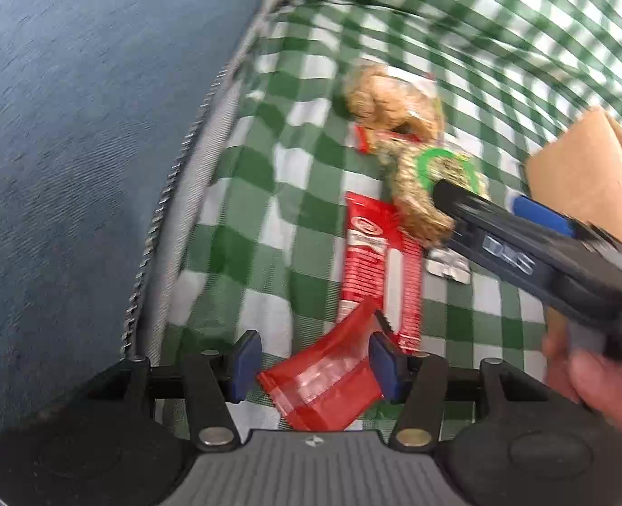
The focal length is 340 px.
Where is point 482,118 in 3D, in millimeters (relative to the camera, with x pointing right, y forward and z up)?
(206, 343, 164)

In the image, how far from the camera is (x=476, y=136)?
32.7 cm

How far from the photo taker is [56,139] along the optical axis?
0.224 feet

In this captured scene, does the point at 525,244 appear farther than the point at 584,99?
No

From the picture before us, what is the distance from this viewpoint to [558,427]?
5.0 cm

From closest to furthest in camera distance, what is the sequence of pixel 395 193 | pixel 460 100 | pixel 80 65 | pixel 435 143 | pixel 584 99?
pixel 80 65
pixel 395 193
pixel 435 143
pixel 460 100
pixel 584 99

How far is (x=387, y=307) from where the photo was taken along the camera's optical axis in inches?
8.12

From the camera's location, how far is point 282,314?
0.593ft

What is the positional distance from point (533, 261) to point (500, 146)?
28.9cm

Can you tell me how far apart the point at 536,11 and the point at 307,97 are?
15.94 inches

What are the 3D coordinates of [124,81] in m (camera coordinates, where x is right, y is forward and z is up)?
(-0.064, 0.091, 0.059)

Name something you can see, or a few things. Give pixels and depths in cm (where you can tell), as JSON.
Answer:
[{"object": "small red packet", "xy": [326, 381], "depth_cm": 14.8}, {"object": "green checked cloth", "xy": [281, 209]}, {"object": "long red wafer bar", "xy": [382, 268], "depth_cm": 21.8}]

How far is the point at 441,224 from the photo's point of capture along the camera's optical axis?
0.715ft

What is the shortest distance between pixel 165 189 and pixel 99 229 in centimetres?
7.2

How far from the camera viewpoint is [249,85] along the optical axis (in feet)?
0.813

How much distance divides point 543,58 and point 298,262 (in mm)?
503

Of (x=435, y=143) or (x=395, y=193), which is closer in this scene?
(x=395, y=193)

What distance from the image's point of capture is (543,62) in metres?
0.369
